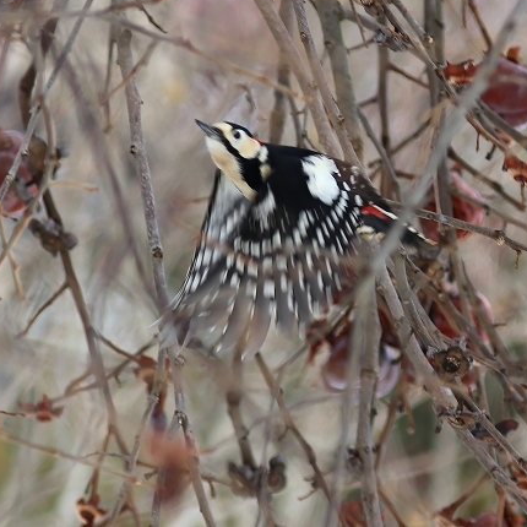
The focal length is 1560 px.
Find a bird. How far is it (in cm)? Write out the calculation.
Location: (272, 240)
Edges: (186, 341), (338, 159)
Span in the image = √((338 − 186)² + (341 − 159)²) = 237 px
True span ≈ 13.7 cm
Depth = focal length × true span / span in the image = 1560 × 13.7 / 237 = 90.2 cm
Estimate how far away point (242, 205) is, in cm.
92.0
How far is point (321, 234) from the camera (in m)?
0.897
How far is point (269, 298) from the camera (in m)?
0.887
